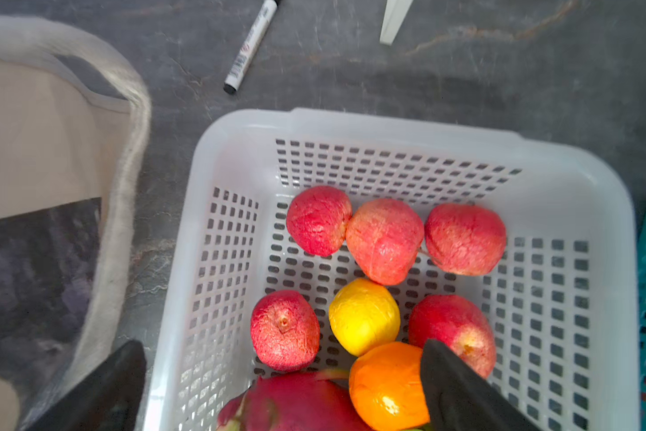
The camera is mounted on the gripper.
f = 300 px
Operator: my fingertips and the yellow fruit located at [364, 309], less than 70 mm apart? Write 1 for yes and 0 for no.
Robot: 0
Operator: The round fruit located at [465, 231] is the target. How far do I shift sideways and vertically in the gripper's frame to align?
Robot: right by 136 mm, down by 38 mm
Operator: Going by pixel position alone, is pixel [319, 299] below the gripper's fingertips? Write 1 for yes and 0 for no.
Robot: 0
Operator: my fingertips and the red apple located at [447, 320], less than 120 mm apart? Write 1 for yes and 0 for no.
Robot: 0
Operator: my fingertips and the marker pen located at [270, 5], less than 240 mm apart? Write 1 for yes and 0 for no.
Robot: 0
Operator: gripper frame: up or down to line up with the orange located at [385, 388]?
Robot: down
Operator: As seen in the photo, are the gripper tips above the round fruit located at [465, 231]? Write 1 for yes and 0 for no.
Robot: 0
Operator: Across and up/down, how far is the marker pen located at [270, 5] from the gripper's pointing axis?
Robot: left by 9 mm, up by 106 mm
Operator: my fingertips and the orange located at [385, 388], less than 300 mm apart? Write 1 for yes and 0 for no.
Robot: 1
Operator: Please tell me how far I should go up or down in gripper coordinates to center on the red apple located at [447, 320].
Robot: down by 91 mm
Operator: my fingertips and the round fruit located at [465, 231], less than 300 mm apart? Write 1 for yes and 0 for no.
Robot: 1
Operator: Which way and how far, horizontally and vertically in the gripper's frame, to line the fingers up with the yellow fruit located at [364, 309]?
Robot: right by 63 mm, down by 87 mm
